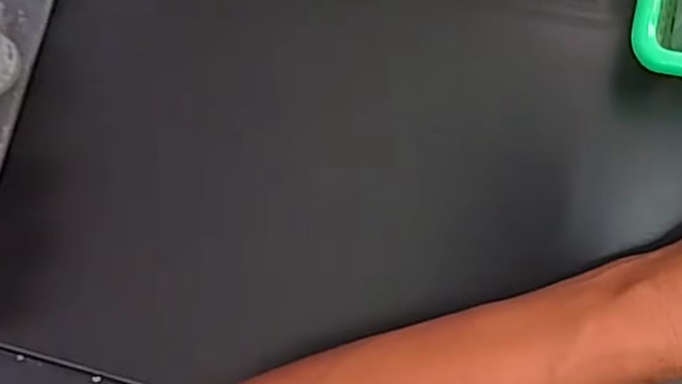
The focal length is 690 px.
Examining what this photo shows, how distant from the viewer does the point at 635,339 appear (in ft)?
0.82

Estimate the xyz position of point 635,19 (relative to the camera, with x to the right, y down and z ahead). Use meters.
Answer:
(0.121, -0.070, 0.260)

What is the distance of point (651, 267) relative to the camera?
10.38 inches

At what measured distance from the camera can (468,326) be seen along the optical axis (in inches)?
10.97

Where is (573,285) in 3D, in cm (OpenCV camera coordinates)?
(9.9, 4.0, 27.8)

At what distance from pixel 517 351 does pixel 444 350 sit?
0.03m

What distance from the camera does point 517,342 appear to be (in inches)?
10.49

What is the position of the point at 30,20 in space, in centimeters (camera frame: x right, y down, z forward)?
(-15.8, -9.3, 40.8)

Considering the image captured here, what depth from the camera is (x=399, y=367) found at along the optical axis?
27.5 centimetres

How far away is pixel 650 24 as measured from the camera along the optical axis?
0.847 feet

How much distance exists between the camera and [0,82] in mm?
390

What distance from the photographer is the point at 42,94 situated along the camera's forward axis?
41.9cm

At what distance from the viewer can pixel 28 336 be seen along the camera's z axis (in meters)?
0.46
